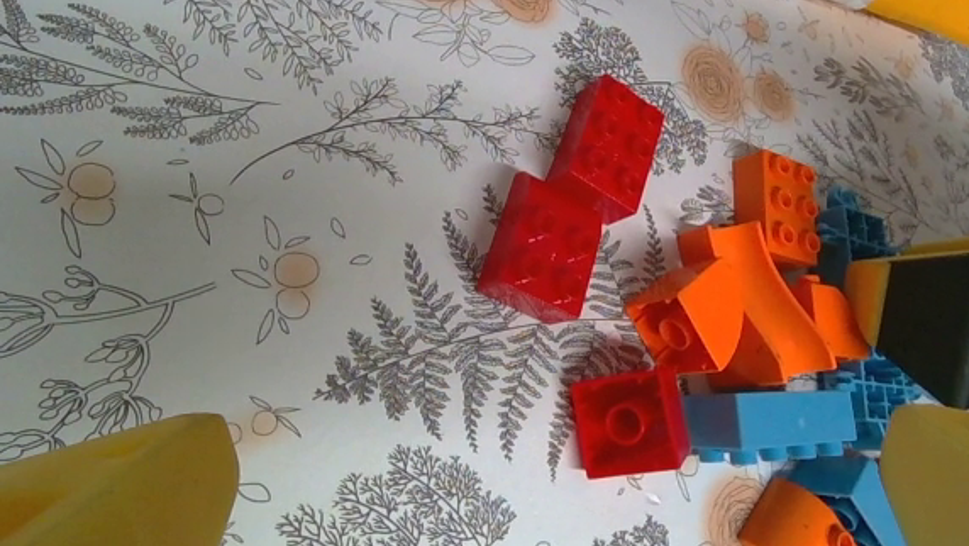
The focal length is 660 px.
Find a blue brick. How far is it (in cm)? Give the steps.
Pixel: (747, 426)
Edge pixels: (767, 392), (771, 460)
Size in pixels = sqrt((771 - 767)**2 + (460 - 392)**2) = 68 px
Actual size ~ 2.4 cm
Depth = focal length * actual size / size in pixels = 660 * 2.4 / 68 = 23.3 cm
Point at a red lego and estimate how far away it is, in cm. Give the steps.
Pixel: (603, 158)
Edge pixels: (565, 133), (650, 166)
Size in pixels = sqrt((650 - 565)**2 + (166 - 133)**2) = 91 px
Actual size ~ 3.5 cm
Depth = focal length * actual size / size in pixels = 660 * 3.5 / 91 = 25.4 cm
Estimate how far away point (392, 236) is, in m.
0.21
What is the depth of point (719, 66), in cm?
32.4
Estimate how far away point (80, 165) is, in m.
0.17
